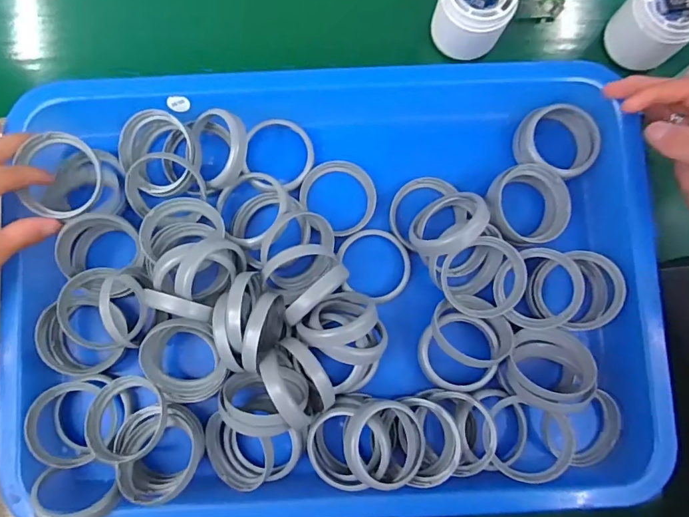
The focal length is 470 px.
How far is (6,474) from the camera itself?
0.973 feet

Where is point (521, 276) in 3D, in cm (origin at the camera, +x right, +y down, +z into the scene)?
(12.8, 1.5, 35.1)

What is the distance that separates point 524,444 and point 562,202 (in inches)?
7.32

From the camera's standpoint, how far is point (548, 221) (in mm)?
384

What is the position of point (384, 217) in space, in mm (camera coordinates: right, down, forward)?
(30, -31, 383)

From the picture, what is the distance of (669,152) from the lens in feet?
1.082

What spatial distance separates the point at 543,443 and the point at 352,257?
7.87 inches

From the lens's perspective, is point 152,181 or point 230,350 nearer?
point 230,350

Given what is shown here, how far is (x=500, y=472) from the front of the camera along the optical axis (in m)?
0.325

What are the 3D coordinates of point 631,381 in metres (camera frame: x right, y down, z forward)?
(0.209, 0.092, 0.351)

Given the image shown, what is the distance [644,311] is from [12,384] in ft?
1.502

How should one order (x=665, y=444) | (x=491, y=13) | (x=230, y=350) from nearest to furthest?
1. (x=230, y=350)
2. (x=665, y=444)
3. (x=491, y=13)

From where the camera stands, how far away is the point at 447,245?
344 millimetres

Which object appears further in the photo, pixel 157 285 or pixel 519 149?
pixel 519 149

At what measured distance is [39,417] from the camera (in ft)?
1.034

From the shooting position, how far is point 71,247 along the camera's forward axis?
1.132 ft

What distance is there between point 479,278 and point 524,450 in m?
0.133

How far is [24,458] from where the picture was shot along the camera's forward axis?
0.302m

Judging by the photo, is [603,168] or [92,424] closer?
[92,424]

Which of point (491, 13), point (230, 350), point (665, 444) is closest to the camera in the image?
point (230, 350)

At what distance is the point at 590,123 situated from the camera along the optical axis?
391mm

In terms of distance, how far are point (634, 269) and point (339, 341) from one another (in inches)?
8.84

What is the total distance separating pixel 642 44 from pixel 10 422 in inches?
22.09
